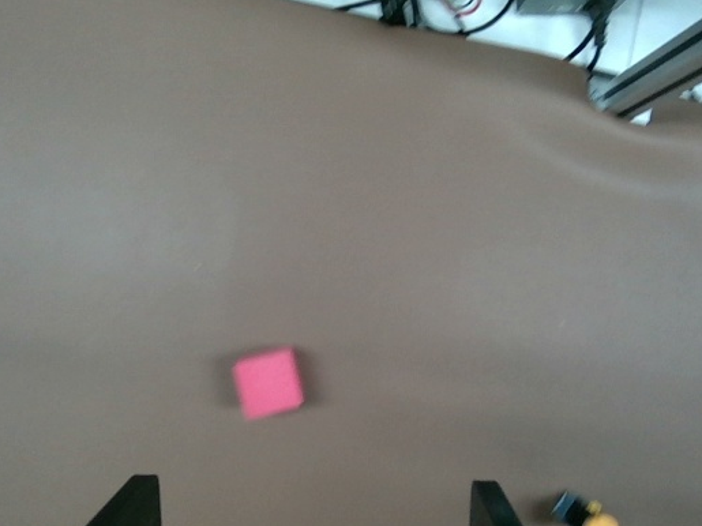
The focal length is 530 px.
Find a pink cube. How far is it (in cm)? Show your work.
Pixel: (267, 382)
Opposite edges: (237, 391), (301, 375)
Size in the image = √((301 − 237)² + (391 − 375)²) = 66 px
True size ≈ 6.8 cm
Distance = focal length × true size / size in the image = 530 × 6.8 / 66 = 54.6 cm
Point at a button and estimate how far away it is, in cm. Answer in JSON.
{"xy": [588, 522], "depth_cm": 58.0}
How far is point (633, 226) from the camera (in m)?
0.635
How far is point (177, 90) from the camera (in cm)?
58.8
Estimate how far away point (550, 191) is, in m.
0.625
